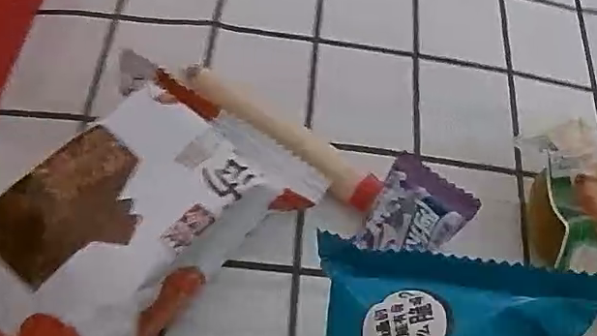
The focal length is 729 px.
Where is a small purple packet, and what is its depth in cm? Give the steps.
Position in the image: (415, 218)
Opposite edges: (377, 195), (453, 238)
Size in pixels = √((453 - 377)² + (238 - 195)²) = 87 px
True size ≈ 2.6 cm
Depth = focal length · true size / size in pixels = 729 · 2.6 / 87 = 21.8 cm
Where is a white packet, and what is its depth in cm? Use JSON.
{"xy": [105, 241], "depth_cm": 17.2}
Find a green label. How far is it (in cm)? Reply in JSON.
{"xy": [573, 217], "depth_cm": 21.0}
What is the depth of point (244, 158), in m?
0.201
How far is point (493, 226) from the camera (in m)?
0.241
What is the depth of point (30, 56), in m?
0.222
